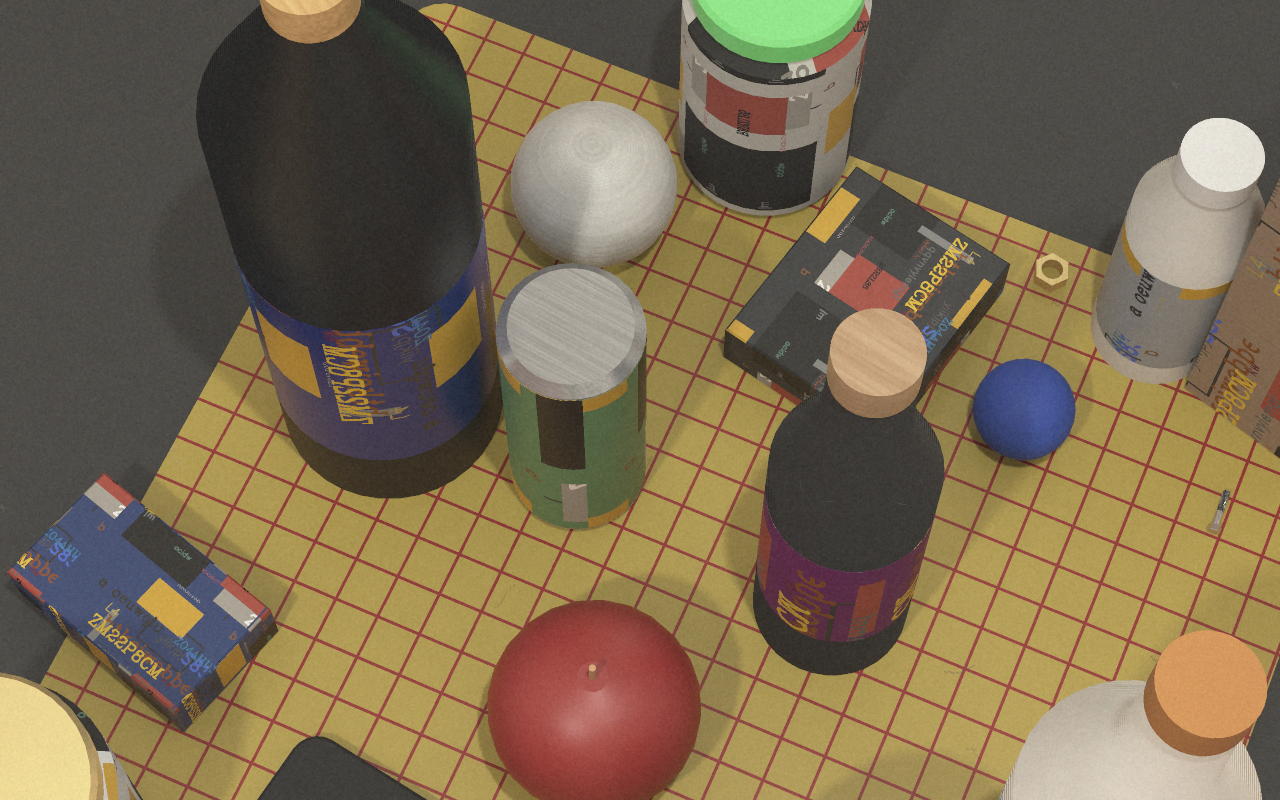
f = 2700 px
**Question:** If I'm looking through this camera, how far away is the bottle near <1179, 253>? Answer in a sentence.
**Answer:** I'd say 989 mm.

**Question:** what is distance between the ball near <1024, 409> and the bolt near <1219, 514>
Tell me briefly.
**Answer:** Estimated: 91 mm.

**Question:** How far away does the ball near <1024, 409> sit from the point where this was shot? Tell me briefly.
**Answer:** Around 1038 mm.

